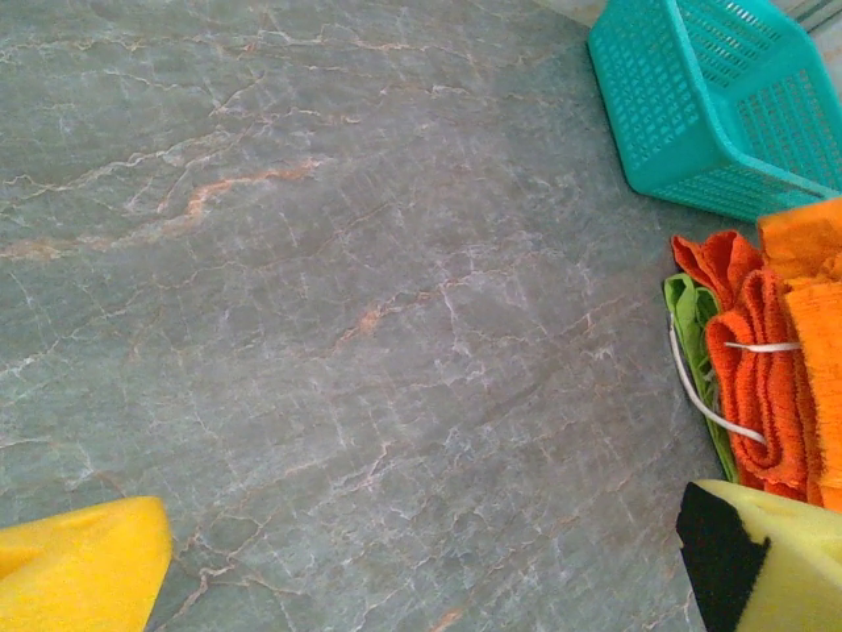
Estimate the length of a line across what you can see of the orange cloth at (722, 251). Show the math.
Actual size ≈ 6.1 cm
Edge pixels: (694, 280), (740, 234)
Size in pixels = √((740 − 694)² + (280 − 234)²) = 65 px
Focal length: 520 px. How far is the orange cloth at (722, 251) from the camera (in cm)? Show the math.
Distance from the camera = focal length × actual size / size in pixels = 520 × 6.1 / 65 = 48.8 cm
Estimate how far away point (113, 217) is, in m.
0.250
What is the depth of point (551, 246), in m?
0.416
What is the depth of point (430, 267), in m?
0.343
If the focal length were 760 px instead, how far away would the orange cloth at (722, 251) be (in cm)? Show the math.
Distance from the camera = focal length × actual size / size in pixels = 760 × 6.1 / 65 = 71.3 cm
